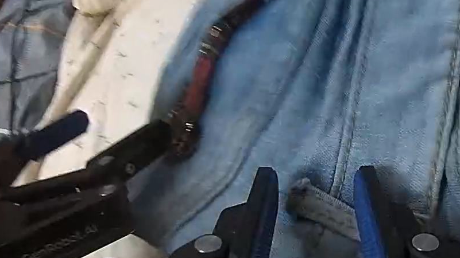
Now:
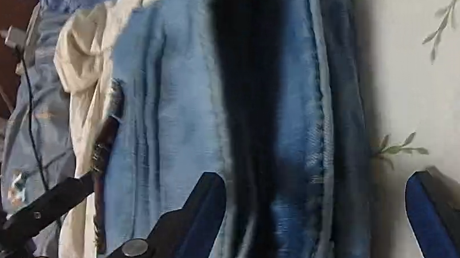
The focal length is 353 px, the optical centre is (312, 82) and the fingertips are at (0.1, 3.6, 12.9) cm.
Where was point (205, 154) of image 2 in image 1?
[439, 25]
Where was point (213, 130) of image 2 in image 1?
[455, 4]
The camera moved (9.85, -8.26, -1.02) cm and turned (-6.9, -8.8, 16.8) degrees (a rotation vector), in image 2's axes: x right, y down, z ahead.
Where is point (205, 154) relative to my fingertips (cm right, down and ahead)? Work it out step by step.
Match in image 1: (439, 25)
Lens distortion: small
Corrected for the turn = (439, 25) rotated by (6.9, 8.8, -16.8) degrees = (478, -72)
Disparity in x = 478 − 205 = 273 px
Pixels from centre = 478 − 312 = 166 px
Depth = (focal length × move right − pixels from centre × move ahead) ÷ disparity = (353 × 9.85 − 166 × (-1.02)) ÷ 273 = (3477.05 − (-169.32)) ÷ 273 = 3646.37 ÷ 273 = 13.4 cm
Right of the camera ≈ -4.2 cm
Down from the camera ≈ 2.9 cm
From the fingertips = (right, down, depth) − fingertips = (-4.2, 2.9, 13.4) − (0.1, 3.6, 12.9) = (-4.3, -0.7, 0.5) cm
Between the fingers? maybe
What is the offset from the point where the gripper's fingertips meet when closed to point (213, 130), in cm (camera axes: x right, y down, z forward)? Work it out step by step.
Match in image 1: (455, 4)
Lens distortion: noticeable, but triangulation still works here
Corrected for the turn = (455, 4) rotated by (6.9, 8.8, -16.8) degrees = (490, -101)
Disparity in x = 490 − 213 = 277 px
Pixels from centre = 490 − 312 = 178 px
Depth = (focal length × move right − pixels from centre × move ahead) ÷ disparity = (353 × 9.85 − 178 × (-1.02)) ÷ 277 = (3477.05 − (-181.56)) ÷ 277 = 3658.61 ÷ 277 = 13.2 cm
Right of the camera = (x − centre x) × depth ÷ focal length = (213 − 312) × 13.2 ÷ 353 = -3.7 cm
Down from the camera = (y − centre y) × depth ÷ focal length = (130 − 82) × 13.2 ÷ 353 = 1.8 cm
From the fingertips = (right, down, depth) − fingertips = (-3.7, 1.8, 13.2) − (0.1, 3.6, 12.9) = (-3.8, -1.8, 0.3) cm
Between the fingers? maybe
